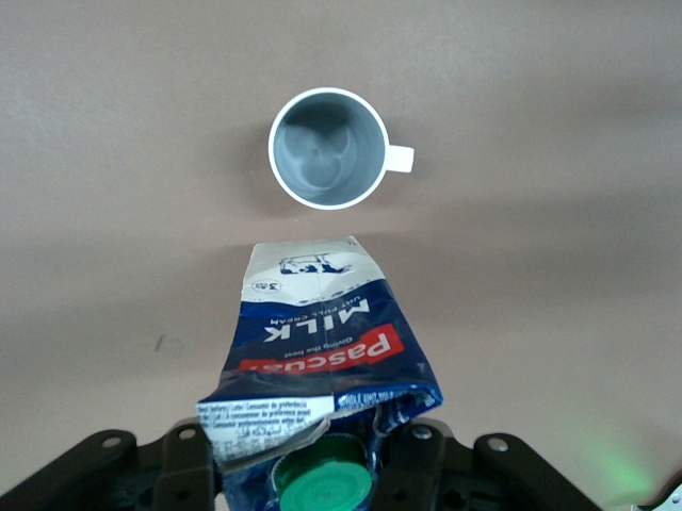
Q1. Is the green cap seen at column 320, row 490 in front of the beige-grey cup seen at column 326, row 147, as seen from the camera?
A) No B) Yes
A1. B)

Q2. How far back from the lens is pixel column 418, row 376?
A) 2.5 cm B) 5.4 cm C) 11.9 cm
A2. C)

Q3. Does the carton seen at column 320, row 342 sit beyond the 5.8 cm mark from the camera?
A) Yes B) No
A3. A)

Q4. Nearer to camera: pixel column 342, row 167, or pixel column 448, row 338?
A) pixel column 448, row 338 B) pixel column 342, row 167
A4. B)

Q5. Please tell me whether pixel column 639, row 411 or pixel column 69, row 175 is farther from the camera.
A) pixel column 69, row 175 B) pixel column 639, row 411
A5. B)

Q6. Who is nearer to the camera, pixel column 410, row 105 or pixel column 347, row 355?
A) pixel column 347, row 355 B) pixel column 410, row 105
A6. A)

